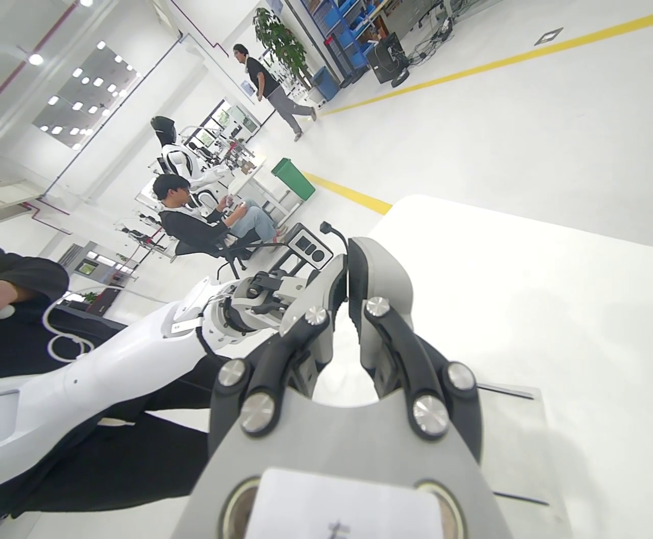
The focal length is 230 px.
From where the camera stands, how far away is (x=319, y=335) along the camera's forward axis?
8.1cm

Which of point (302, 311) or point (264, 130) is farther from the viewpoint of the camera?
point (264, 130)

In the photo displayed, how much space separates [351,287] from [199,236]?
2.20 metres

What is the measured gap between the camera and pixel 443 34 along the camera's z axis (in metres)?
2.81

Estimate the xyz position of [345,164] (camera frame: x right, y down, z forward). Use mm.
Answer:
(-13, -1031, 2659)

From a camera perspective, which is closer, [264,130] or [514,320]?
[514,320]

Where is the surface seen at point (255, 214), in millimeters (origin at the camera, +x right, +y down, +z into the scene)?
(-806, -338, 2021)

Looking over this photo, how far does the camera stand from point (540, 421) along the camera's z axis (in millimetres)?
217

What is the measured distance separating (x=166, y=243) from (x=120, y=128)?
2483 mm

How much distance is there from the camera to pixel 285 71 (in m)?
4.75

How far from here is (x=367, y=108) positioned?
10.640ft

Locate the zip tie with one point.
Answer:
(326,227)

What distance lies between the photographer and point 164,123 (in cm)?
215.1

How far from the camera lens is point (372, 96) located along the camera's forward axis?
3357 mm

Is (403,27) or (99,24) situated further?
(99,24)

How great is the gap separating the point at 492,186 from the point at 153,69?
6667mm

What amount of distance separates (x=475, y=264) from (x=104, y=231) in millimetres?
6824

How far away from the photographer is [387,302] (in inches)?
3.51
